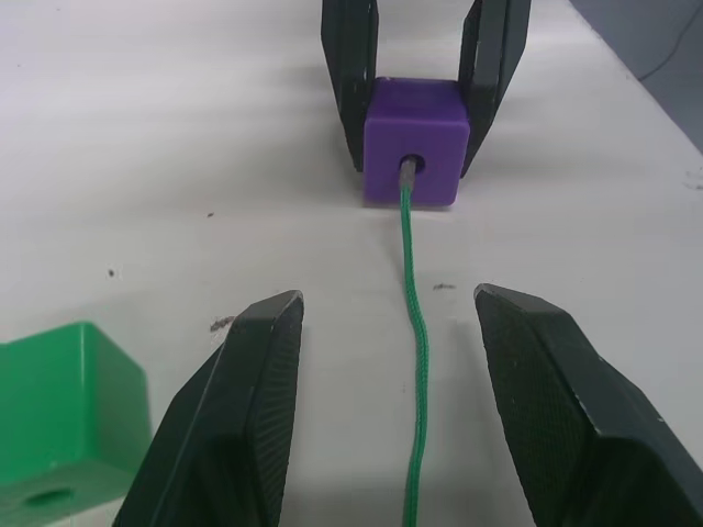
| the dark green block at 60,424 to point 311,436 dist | 0.05 meters |
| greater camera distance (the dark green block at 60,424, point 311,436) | point 311,436 |
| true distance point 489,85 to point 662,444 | 0.10 meters |
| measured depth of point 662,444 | 0.06 meters |
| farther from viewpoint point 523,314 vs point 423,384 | point 423,384 |
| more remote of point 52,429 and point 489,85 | point 489,85 |
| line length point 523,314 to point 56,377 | 0.09 meters |
